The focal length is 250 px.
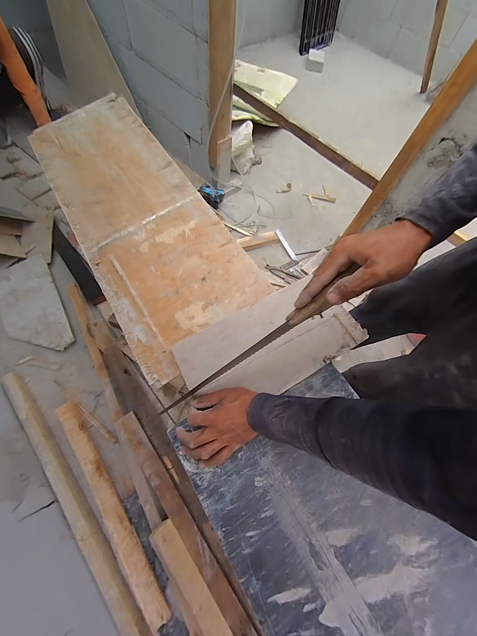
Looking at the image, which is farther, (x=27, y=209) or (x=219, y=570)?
(x=27, y=209)

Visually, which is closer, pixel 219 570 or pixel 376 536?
pixel 376 536

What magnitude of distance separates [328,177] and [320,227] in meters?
0.408

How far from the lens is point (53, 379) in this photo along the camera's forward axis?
39.39 inches

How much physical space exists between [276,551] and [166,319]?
1.474 ft

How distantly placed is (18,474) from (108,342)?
47.1cm

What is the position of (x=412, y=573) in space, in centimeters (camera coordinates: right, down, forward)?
(27.1, 39.9, 38.9)

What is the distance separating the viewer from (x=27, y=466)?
30.54 inches

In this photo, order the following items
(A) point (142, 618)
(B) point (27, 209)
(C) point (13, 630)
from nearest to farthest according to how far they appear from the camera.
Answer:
(C) point (13, 630)
(A) point (142, 618)
(B) point (27, 209)

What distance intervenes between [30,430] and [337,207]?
6.035 ft

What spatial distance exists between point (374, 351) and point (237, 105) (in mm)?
1681

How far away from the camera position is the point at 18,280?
45.62 inches

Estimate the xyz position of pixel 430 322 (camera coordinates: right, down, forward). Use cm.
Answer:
(41.7, 1.0, 54.1)

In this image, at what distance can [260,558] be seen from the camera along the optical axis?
395mm

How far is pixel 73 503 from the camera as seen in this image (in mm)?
810

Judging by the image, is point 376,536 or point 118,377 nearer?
point 376,536

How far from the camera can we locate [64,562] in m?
0.677

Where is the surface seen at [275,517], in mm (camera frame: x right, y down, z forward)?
(62, 332, 414)

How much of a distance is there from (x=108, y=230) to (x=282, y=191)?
49.71 inches

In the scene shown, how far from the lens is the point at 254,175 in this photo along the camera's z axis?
162.2cm

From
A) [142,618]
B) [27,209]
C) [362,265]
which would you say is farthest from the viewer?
[27,209]

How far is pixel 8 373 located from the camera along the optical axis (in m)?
0.973

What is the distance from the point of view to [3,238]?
3.950 feet
